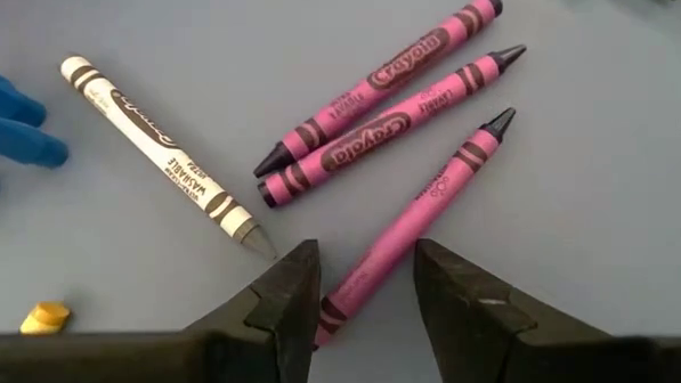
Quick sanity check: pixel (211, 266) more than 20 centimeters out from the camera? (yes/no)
no

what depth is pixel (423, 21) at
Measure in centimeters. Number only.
11.6

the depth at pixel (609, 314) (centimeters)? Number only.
10.0

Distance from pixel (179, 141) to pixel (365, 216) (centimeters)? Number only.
6.1

